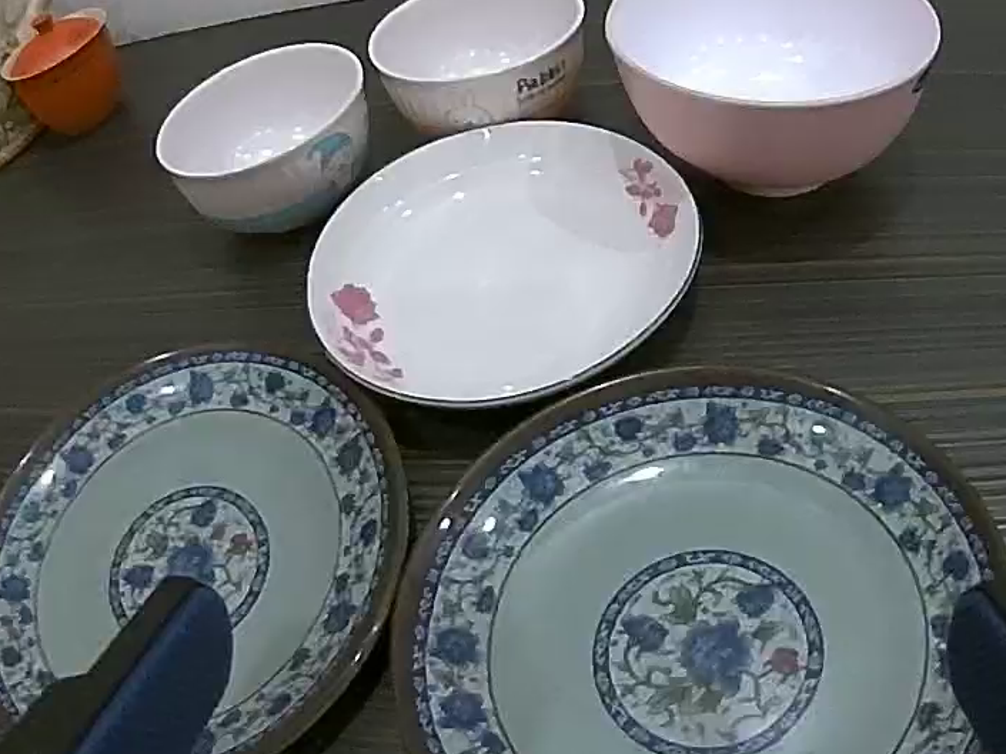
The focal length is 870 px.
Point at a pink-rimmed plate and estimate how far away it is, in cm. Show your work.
Position in the image: (494, 266)
Endpoints: (310, 312), (698, 215)
Size in pixels = √((698 - 310)² + (312 - 215)²) = 400 px
Real size ≈ 15.6 cm
Depth = focal length × real size / size in pixels = 870 × 15.6 / 400 = 33.9 cm
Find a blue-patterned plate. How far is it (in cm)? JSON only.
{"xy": [675, 620], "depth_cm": 25.2}
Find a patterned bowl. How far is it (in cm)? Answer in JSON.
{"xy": [779, 66], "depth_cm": 38.7}
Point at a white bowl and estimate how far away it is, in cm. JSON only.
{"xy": [263, 123], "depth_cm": 41.8}
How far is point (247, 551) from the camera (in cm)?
28.8
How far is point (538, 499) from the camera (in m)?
0.274
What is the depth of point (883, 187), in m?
0.366
